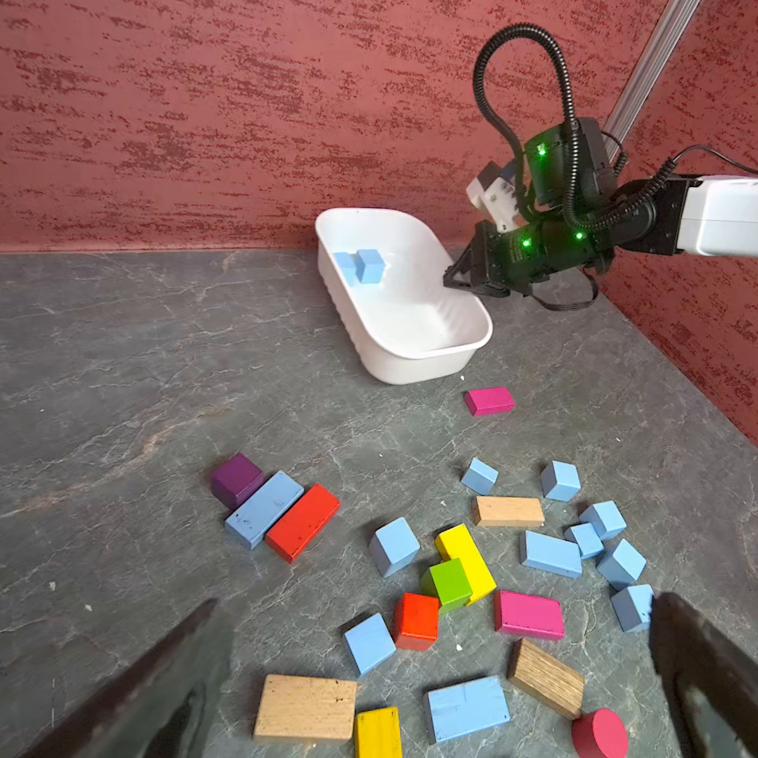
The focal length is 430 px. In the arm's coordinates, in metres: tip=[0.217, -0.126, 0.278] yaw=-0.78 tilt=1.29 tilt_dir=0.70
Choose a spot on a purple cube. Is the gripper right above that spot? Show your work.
Purple cube: at (237, 480)
Spot straight below the gripper: below the image
Offset right in the image ~ -0.097 m
Offset up in the image ~ 0.166 m
Image right, in the arm's axes = (cos(yaw), sin(yaw)) = (cos(-0.78), sin(-0.78)) = (0.711, -0.703)
Image up, in the arm's axes = (-sin(yaw), cos(yaw)) = (0.703, 0.711)
Move = offset right * image right + offset up * image up = -0.097 * (0.711, -0.703) + 0.166 * (0.703, 0.711) = (0.048, 0.186) m
New position = tip + move = (0.217, -0.126) + (0.048, 0.186) = (0.265, 0.060) m
Distance to move = sqrt(0.048**2 + 0.186**2) = 0.192 m
Lined up (within 0.02 m)? 0.192 >= 0.02, so no
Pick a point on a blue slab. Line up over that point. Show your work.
Blue slab: at (278, 493)
Spot straight below the gripper: below the image
Offset right in the image ~ -0.063 m
Offset up in the image ~ 0.169 m
Image right, in the arm's axes = (cos(yaw), sin(yaw)) = (cos(-0.78), sin(-0.78)) = (0.711, -0.703)
Image up, in the arm's axes = (-sin(yaw), cos(yaw)) = (0.703, 0.711)
Move = offset right * image right + offset up * image up = -0.063 * (0.711, -0.703) + 0.169 * (0.703, 0.711) = (0.074, 0.164) m
New position = tip + move = (0.217, -0.126) + (0.074, 0.164) = (0.291, 0.038) m
Distance to move = sqrt(0.074**2 + 0.164**2) = 0.180 m
Lined up already (within 0.02 m)? 0.180 >= 0.02, so no
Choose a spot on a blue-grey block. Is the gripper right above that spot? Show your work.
Blue-grey block: at (548, 554)
Spot straight below the gripper: below the image
Offset right in the image ~ 0.198 m
Offset up in the image ~ 0.157 m
Image right, in the arm's axes = (cos(yaw), sin(yaw)) = (cos(-0.78), sin(-0.78)) = (0.711, -0.703)
Image up, in the arm's axes = (-sin(yaw), cos(yaw)) = (0.703, 0.711)
Move = offset right * image right + offset up * image up = 0.198 * (0.711, -0.703) + 0.157 * (0.703, 0.711) = (0.251, -0.028) m
New position = tip + move = (0.217, -0.126) + (0.251, -0.028) = (0.468, -0.154) m
Distance to move = sqrt(0.251**2 + (-0.028)**2) = 0.253 m
Lined up (within 0.02 m)? 0.253 >= 0.02, so no
